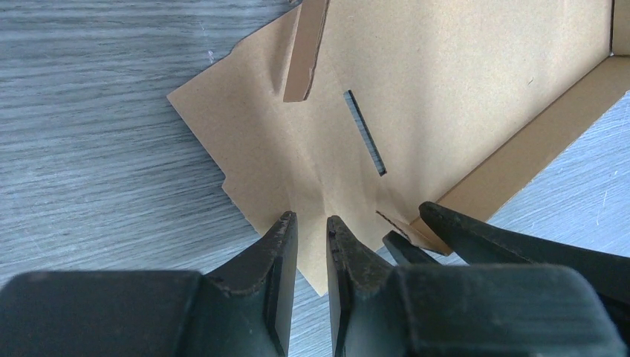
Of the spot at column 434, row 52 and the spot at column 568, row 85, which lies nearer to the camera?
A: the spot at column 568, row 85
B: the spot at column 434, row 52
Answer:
B: the spot at column 434, row 52
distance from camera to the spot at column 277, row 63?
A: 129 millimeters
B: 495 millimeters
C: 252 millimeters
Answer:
A: 129 millimeters
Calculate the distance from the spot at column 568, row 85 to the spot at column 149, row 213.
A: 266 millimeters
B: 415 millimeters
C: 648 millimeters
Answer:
A: 266 millimeters
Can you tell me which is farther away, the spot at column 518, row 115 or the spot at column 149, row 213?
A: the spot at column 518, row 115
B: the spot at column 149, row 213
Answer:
A: the spot at column 518, row 115
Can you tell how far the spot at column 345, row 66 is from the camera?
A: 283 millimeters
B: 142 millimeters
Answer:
B: 142 millimeters
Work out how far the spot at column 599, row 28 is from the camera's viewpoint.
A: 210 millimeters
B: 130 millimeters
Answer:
A: 210 millimeters
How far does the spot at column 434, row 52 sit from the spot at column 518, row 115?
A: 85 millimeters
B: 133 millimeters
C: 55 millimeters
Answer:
A: 85 millimeters
